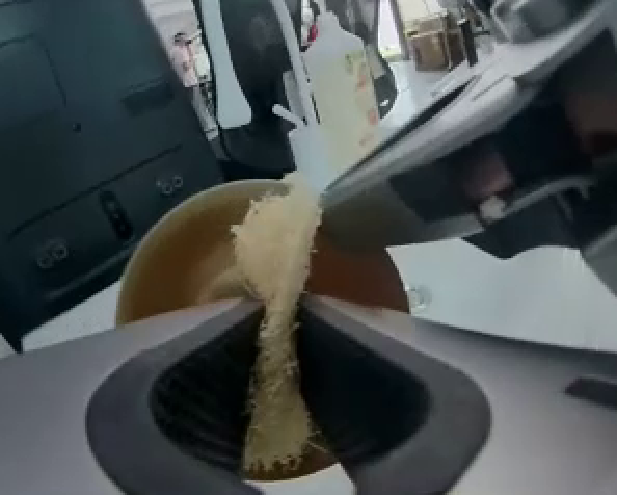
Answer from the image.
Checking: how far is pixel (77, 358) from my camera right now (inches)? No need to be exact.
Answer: about 3 in
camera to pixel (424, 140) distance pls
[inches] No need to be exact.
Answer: about 3 in
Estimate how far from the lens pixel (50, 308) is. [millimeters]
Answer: about 398 mm
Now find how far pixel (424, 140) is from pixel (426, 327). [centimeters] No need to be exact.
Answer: about 5 cm
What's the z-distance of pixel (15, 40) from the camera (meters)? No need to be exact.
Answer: about 0.26 m
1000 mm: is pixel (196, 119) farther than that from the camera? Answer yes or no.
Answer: no
